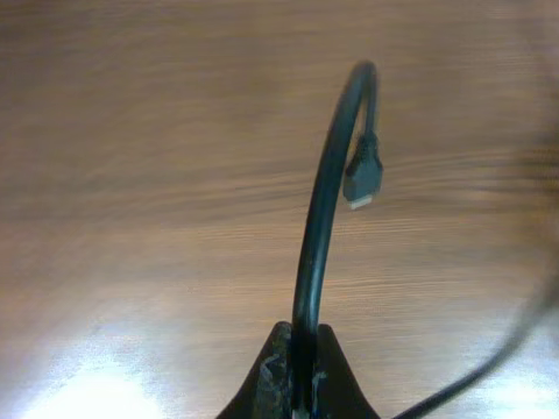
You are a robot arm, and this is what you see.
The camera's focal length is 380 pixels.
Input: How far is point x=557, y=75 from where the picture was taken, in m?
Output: 0.283 m.
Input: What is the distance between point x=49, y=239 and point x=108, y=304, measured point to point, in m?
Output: 0.073 m.
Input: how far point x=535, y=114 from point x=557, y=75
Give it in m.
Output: 0.035 m.
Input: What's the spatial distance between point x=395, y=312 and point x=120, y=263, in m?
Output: 0.233 m.
